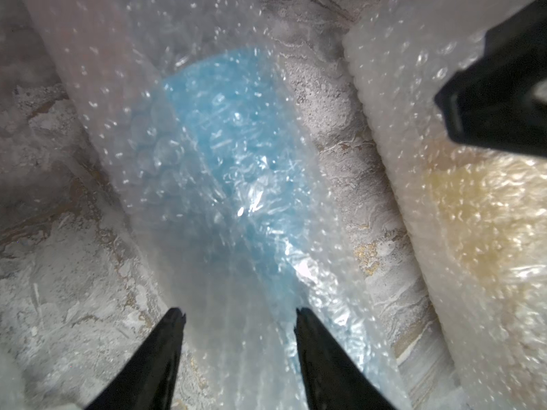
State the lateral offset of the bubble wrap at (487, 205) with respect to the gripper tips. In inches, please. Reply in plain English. Looks like 5.4 inches to the right.
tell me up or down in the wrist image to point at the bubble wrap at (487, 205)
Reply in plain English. Nudge it up.
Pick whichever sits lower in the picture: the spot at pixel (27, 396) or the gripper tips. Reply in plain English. In the picture, the spot at pixel (27, 396) appears lower than the gripper tips.
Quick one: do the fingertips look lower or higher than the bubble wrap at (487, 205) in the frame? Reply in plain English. In the frame, the fingertips appear lower than the bubble wrap at (487, 205).
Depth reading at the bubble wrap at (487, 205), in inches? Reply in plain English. Roughly 5.0 inches.
